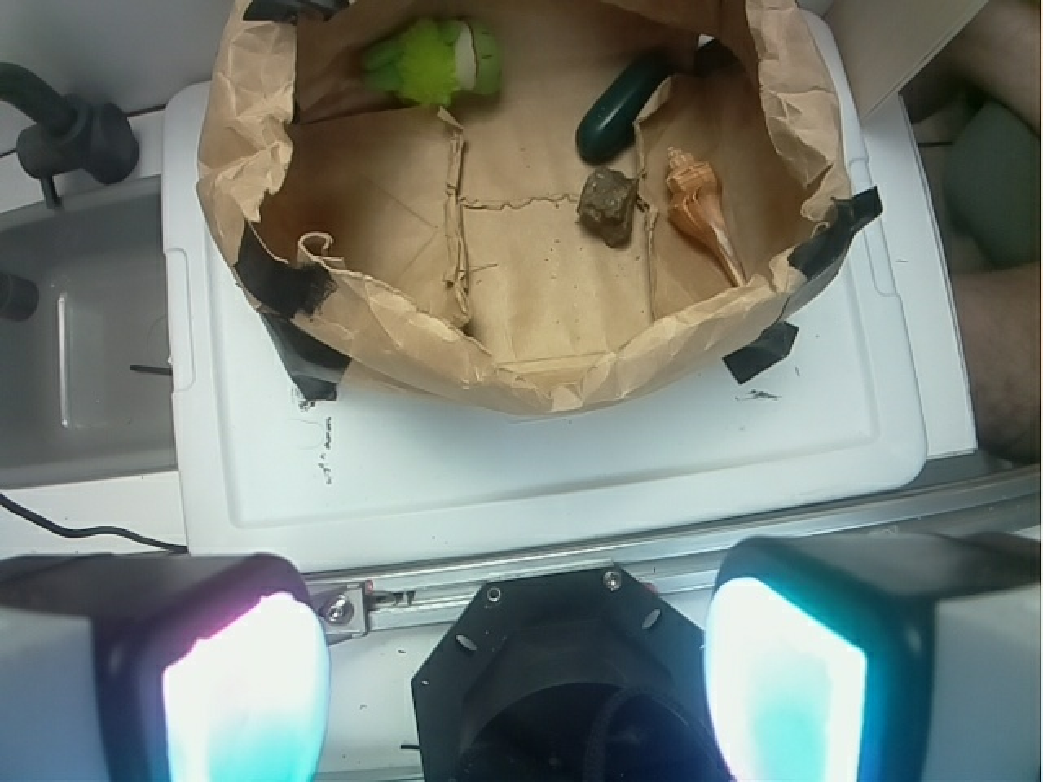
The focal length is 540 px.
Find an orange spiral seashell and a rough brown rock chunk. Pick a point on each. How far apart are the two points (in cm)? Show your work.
Orange spiral seashell: pixel (701, 210), depth ~ 27.8 cm
Rough brown rock chunk: pixel (608, 204), depth ~ 27.3 cm
Offset across the image ~ 5.0 cm
Depth offset = 27.8 - 27.3 = 0.5 cm
Total distance = sqrt(offset across the image**2 + depth offset**2) = sqrt(5.0**2 + 0.5**2) = 5.0 cm
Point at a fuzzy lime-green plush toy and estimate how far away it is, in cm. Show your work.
Location: (432, 59)
Opposite edges: (362, 62), (501, 62)
Apparent size = 501 - 362 = 139 px
Real size ~ 7.2 cm
Depth = focal length * real size / apparent size = 540 * 7.2 / 139 = 28.0 cm
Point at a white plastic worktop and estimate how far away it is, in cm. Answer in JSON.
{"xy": [538, 448], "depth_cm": 29.0}
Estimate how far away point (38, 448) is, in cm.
31.7
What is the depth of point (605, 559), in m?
0.278
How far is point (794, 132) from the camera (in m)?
0.198
